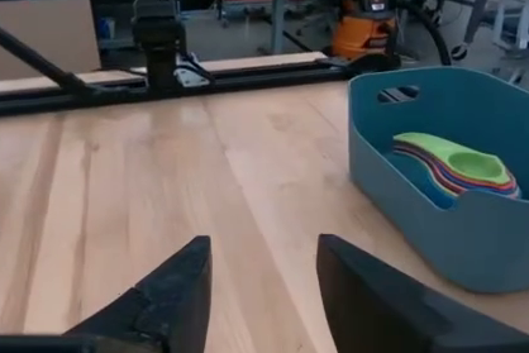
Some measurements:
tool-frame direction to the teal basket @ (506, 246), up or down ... Down.
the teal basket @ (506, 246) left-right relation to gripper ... Right.
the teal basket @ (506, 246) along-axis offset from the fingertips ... 188 mm.
